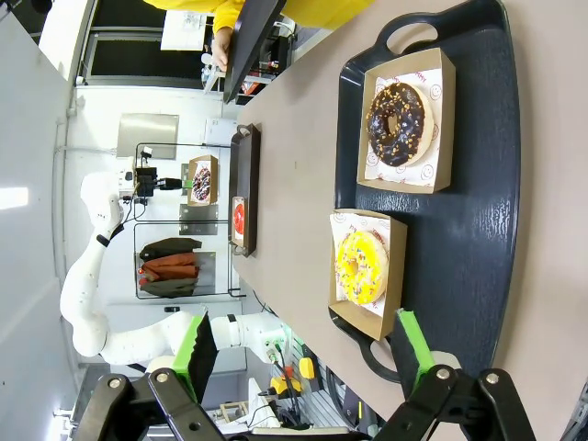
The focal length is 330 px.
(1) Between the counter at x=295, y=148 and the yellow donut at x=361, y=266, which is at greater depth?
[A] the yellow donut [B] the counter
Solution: B
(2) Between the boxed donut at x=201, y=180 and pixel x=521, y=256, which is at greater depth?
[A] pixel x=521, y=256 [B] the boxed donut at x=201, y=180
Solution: B
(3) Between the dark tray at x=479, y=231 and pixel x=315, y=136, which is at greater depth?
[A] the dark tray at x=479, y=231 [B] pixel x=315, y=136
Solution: B
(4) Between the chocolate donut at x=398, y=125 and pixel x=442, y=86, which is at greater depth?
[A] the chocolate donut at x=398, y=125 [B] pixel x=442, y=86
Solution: A
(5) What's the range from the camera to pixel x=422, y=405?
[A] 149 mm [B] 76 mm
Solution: B
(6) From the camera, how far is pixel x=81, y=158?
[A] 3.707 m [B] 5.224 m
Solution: A
